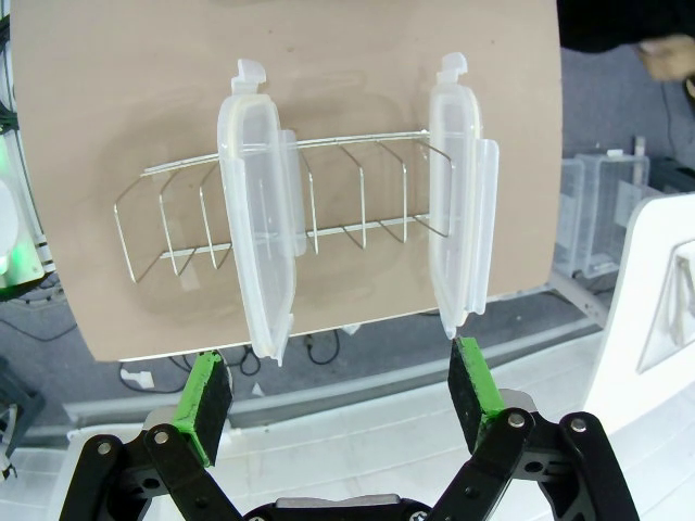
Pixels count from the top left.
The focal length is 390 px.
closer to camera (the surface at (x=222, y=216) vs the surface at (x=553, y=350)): The surface at (x=222, y=216).
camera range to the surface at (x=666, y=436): 1.11 m.
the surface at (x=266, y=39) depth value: 0.31 m.
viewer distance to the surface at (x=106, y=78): 0.29 m.
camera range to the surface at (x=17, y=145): 0.38 m.
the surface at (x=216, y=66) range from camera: 0.31 m.
